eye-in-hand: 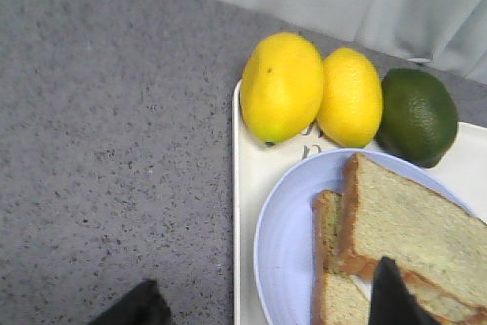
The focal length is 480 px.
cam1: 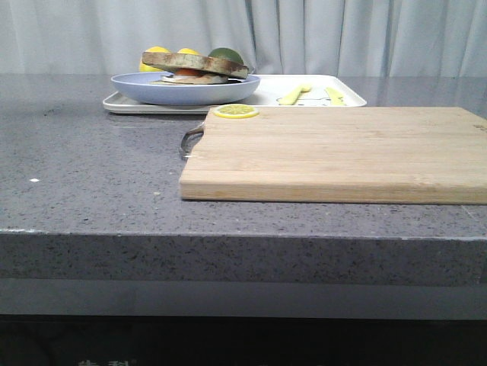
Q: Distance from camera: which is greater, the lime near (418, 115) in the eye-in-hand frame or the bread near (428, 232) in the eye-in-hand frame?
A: The lime
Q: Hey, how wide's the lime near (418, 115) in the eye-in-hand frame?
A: 65 mm
